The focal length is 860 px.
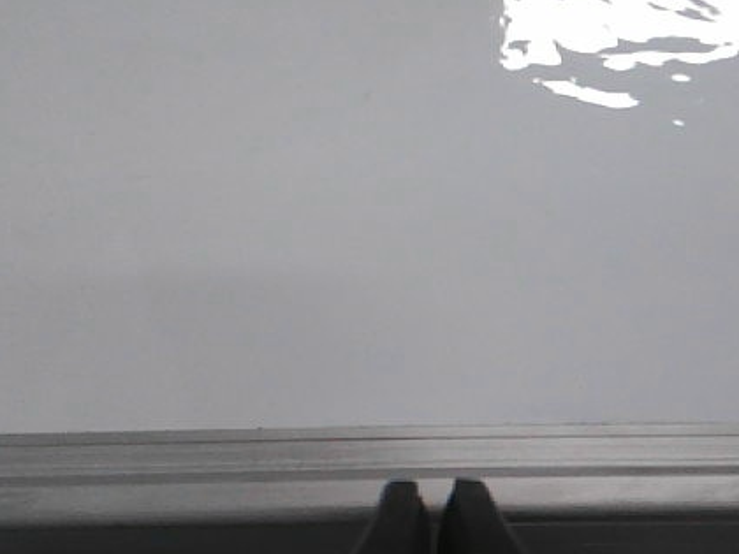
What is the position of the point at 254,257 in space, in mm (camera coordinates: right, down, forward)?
(-28, -5, 212)

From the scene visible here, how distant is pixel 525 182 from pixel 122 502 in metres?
0.117

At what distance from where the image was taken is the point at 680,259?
0.202 meters

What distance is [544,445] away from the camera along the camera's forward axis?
0.196m

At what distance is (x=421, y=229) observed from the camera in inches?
8.25

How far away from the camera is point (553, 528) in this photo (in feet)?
0.605

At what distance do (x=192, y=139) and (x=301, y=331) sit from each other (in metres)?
0.055

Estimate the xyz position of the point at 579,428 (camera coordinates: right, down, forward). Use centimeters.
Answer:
(4.9, 3.5, 19.7)

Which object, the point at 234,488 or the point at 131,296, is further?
the point at 131,296

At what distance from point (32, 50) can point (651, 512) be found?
186mm

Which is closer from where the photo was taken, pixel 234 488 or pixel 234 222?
pixel 234 488

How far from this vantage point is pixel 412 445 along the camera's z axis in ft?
0.654

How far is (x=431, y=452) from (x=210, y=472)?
5.0cm

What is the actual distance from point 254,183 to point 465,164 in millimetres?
52

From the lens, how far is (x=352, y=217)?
0.694ft

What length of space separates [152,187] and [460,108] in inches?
3.06

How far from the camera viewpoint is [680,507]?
18.5 centimetres

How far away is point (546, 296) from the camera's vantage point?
20.4 cm

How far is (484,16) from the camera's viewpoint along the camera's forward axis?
218 millimetres

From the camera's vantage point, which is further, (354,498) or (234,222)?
(234,222)

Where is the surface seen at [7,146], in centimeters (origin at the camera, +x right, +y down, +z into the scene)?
(-8.8, -3.2, 22.2)
